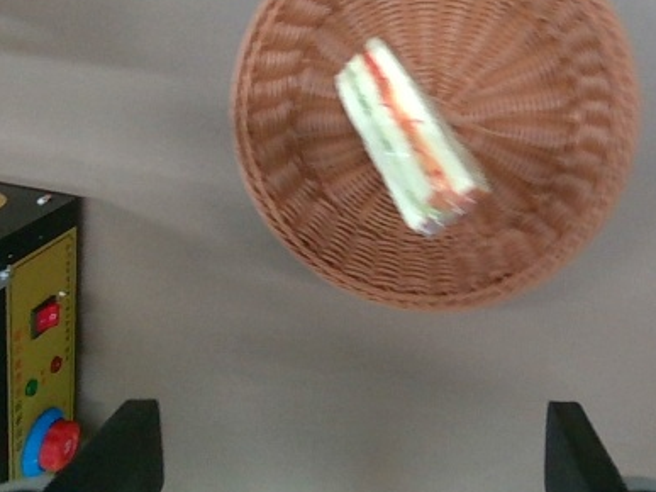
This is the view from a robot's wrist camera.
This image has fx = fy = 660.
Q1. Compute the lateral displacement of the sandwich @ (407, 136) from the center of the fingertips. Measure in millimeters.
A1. Just about 14 millimeters right.

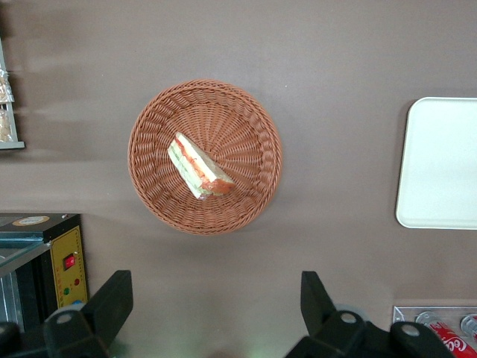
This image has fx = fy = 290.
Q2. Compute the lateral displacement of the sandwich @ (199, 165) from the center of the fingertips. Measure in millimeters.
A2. Just about 57 millimeters left.

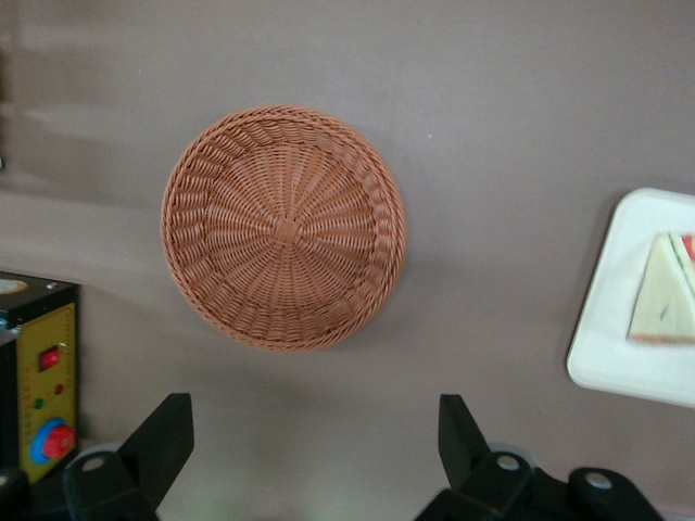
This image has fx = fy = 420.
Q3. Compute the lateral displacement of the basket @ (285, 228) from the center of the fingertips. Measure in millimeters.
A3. Just about 69 millimeters left.

